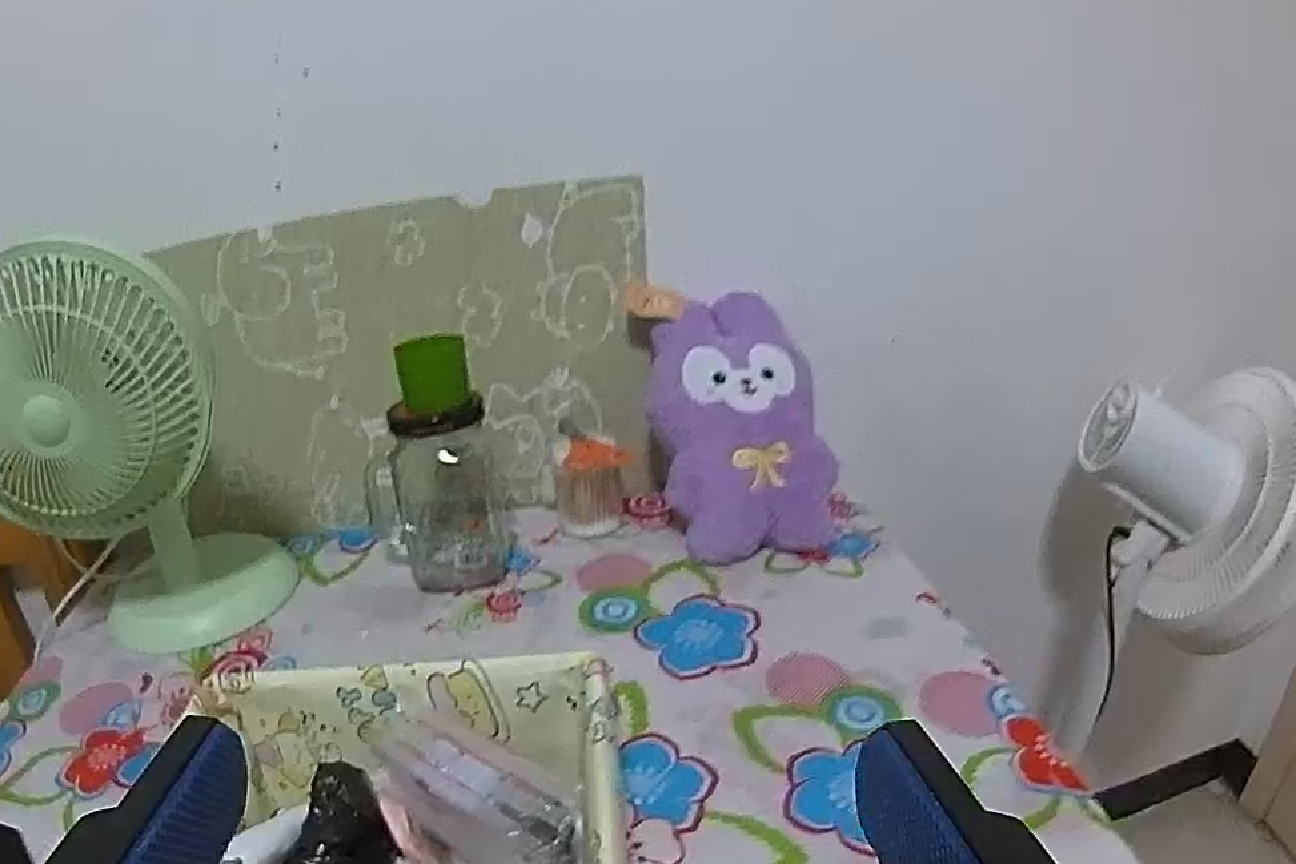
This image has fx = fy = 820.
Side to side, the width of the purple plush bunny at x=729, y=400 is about 0.119 metres.
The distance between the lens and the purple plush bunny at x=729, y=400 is 0.612 metres.
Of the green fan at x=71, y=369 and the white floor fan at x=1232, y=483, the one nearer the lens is the green fan.
